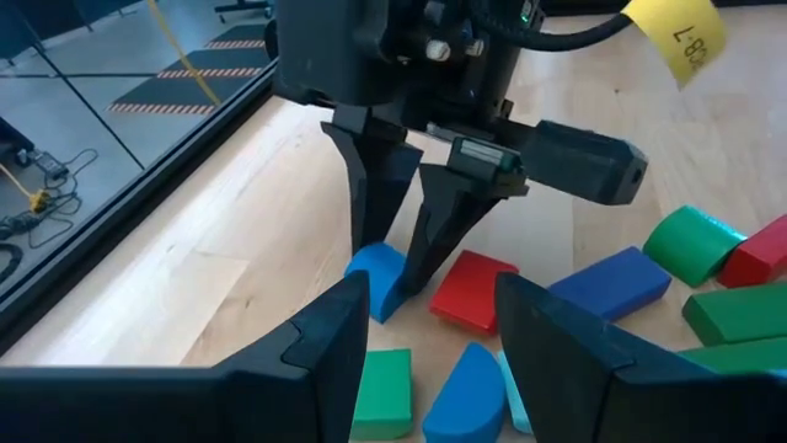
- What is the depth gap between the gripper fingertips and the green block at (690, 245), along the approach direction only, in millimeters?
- About 80 mm.
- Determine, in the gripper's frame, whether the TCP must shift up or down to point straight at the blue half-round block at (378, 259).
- Down.
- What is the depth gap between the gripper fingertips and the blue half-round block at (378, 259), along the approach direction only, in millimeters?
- About 93 mm.
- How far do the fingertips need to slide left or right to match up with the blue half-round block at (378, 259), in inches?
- Left: 0.8 in.
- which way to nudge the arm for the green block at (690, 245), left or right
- Right.
